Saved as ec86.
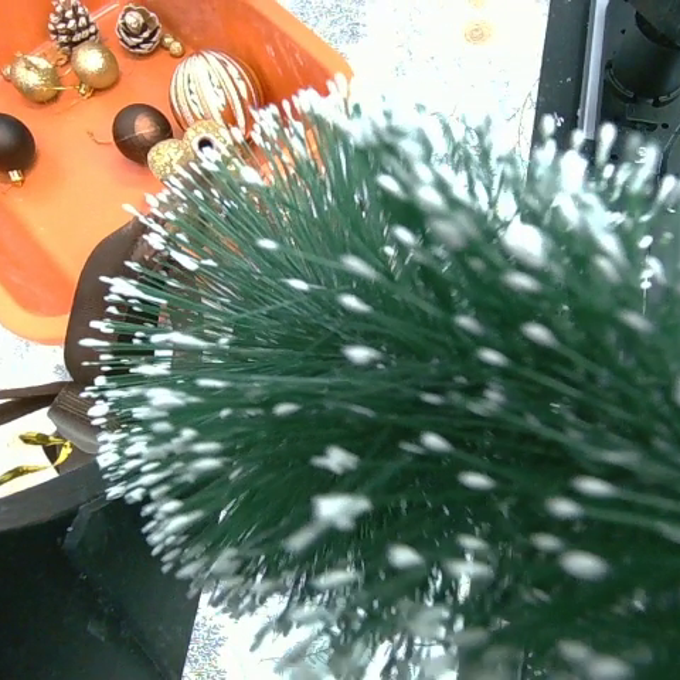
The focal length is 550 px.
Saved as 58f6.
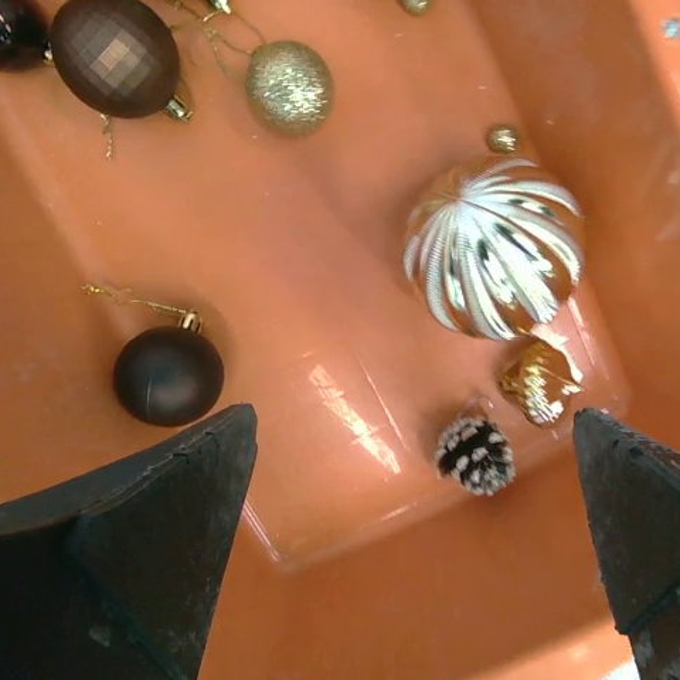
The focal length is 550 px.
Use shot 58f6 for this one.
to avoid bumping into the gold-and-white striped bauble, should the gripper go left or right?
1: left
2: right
1
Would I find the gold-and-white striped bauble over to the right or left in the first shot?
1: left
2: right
1
